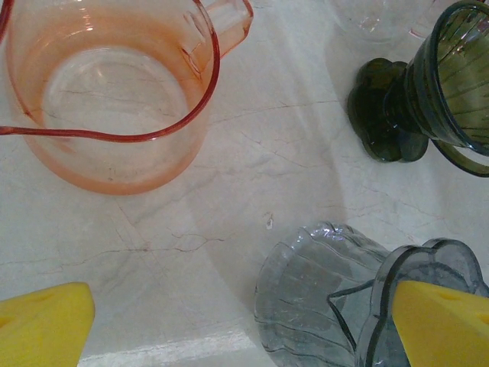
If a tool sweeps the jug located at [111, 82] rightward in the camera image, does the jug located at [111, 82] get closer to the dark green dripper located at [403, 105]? yes
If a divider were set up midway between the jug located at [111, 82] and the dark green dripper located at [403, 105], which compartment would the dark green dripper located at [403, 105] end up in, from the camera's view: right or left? right
